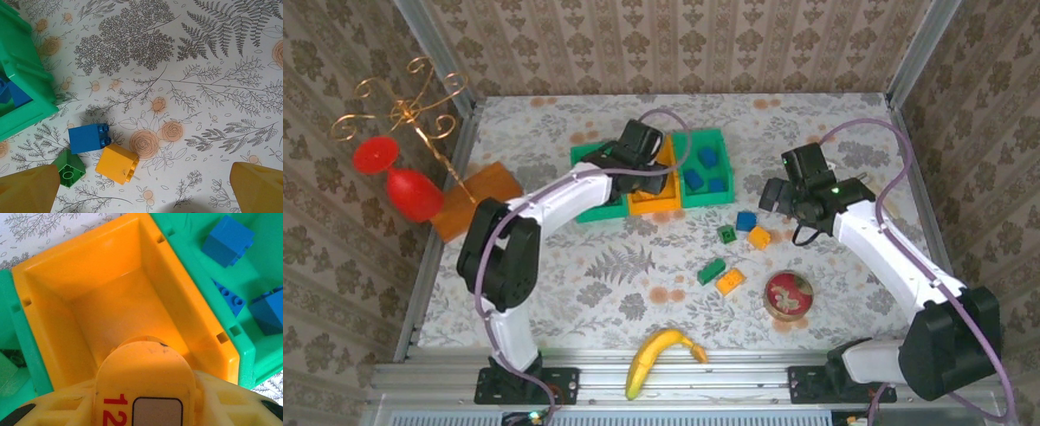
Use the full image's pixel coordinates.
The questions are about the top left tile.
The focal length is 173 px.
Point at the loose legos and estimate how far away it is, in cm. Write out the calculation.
Pixel: (117, 163)
Opposite edges: (101, 155), (134, 172)
Size in pixels = sqrt((134 - 101)^2 + (172 - 155)^2) = 37 px
Physical size ≈ 4.7 cm
Distance from the camera = focal length * physical size / size in pixels = 173 * 4.7 / 37 = 22.0 cm
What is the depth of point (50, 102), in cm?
21.4
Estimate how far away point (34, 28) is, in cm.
26.9
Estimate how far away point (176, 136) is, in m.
0.225
